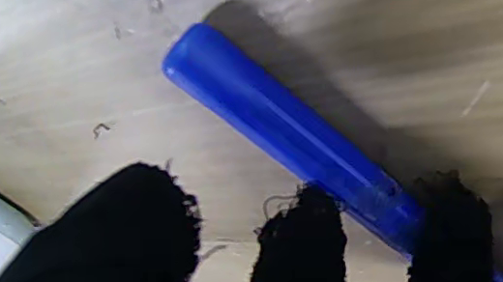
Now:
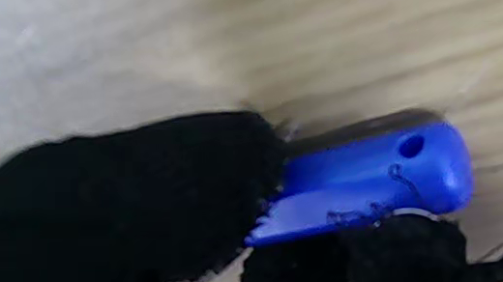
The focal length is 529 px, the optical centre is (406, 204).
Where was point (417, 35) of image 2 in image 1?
out of view
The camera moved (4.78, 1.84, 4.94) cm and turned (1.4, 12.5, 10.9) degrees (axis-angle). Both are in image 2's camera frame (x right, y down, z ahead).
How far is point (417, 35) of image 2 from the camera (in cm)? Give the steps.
Match in image 1: out of view, so can't triangulate
Depth: about 7.2 cm
